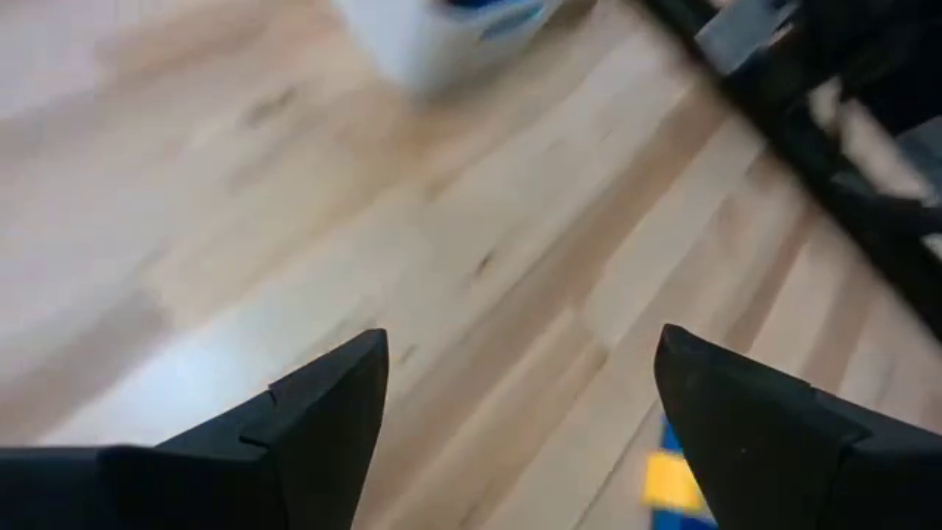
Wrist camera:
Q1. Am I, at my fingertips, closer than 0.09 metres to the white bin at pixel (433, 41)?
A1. nope

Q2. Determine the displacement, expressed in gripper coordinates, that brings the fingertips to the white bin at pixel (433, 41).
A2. 0.034 metres to the left, 0.084 metres up and 0.195 metres forward

